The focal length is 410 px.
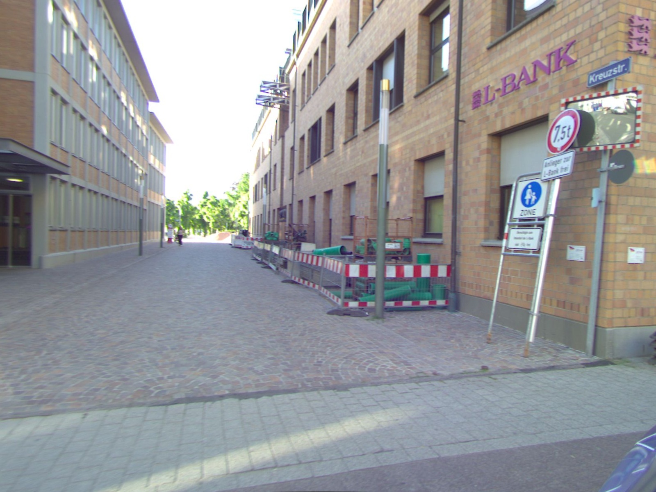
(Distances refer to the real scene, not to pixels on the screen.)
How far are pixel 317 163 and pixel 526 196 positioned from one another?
15507 millimetres

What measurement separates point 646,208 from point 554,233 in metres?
1.18

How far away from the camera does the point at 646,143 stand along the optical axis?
566 centimetres

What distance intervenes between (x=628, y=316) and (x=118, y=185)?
27.9 metres

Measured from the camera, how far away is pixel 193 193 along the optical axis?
259 feet

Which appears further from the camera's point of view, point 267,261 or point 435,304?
point 267,261

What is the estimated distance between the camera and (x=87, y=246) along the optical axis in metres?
20.1

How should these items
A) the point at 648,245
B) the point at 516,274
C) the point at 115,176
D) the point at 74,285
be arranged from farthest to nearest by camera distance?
1. the point at 115,176
2. the point at 74,285
3. the point at 516,274
4. the point at 648,245

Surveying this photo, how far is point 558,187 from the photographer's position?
6.30 m

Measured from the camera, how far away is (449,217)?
9.34 m

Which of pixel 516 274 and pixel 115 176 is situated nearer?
pixel 516 274

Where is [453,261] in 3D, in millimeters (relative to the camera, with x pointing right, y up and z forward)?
(2709, -316, 8800)

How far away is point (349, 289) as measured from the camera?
405 inches

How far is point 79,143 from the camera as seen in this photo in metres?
19.2

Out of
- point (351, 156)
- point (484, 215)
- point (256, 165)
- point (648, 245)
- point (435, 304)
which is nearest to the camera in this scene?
point (648, 245)

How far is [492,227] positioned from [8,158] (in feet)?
45.3

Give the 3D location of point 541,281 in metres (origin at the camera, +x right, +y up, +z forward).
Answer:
(3.50, -0.55, 6.72)

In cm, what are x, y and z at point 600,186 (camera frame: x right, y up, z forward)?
(381, 80, 571)

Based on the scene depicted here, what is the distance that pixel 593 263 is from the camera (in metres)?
5.85

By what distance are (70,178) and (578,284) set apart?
61.6 feet

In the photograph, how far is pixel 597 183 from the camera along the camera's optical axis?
580cm

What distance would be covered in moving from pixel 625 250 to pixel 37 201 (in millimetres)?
17352

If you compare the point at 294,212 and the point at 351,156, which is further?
the point at 294,212
